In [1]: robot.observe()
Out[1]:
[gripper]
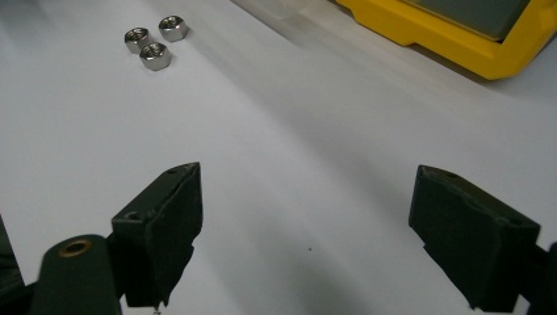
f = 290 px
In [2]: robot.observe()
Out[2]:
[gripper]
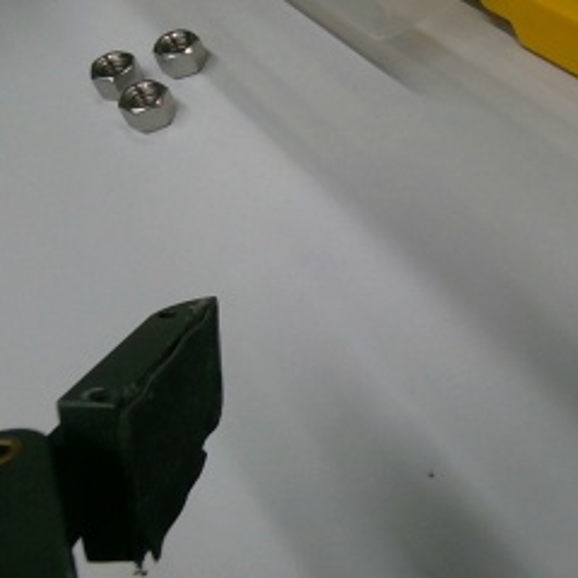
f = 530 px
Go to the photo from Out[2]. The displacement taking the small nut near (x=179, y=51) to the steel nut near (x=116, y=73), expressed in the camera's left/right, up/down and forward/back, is 0.028 m left, 0.012 m down and 0.003 m back.
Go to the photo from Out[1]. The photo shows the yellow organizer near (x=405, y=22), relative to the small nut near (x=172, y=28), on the right.
